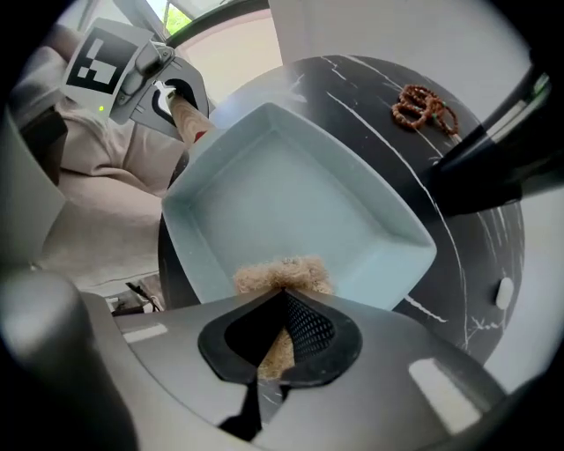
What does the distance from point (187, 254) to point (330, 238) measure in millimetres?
131

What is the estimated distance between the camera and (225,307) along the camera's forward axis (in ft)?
0.22

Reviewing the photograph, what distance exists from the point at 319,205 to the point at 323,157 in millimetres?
49

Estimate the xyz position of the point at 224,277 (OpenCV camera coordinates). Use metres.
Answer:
(-0.058, 0.056, 0.122)

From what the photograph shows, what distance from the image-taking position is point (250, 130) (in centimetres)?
13.1

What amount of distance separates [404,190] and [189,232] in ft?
0.75

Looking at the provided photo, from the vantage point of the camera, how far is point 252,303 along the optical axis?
7.6 cm

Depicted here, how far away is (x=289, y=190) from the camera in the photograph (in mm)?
126

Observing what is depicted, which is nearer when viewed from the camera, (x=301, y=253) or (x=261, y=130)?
(x=301, y=253)

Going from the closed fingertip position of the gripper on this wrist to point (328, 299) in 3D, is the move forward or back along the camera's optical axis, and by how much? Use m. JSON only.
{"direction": "back", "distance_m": 0.027}

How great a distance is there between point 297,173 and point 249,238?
7.9 centimetres

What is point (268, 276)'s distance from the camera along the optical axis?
0.12m

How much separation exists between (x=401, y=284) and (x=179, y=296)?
232 millimetres

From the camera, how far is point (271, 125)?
0.14 m

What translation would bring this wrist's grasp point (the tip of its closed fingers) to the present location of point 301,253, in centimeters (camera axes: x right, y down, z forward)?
(2.4, -2.6, 0.8)

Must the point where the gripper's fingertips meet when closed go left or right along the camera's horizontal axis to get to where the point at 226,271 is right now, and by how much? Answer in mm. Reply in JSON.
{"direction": "left", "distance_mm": 50}

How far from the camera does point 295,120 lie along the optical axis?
0.11m

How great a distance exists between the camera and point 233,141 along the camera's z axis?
0.13 metres

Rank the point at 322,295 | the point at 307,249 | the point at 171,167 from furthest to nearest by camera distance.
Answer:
the point at 171,167 > the point at 307,249 > the point at 322,295

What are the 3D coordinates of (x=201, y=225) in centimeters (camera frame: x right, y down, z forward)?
(-9.1, 0.3, 13.7)

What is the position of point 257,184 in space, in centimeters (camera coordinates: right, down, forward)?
(-2.5, -3.9, 13.3)

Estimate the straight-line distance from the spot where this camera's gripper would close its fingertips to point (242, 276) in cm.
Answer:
3.1

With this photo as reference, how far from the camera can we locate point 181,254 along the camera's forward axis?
0.333 ft

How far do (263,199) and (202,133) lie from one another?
0.10 m

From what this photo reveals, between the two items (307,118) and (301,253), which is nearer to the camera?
(301,253)

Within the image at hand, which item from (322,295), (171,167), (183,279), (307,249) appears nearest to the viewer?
(322,295)

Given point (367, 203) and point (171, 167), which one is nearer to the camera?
point (367, 203)
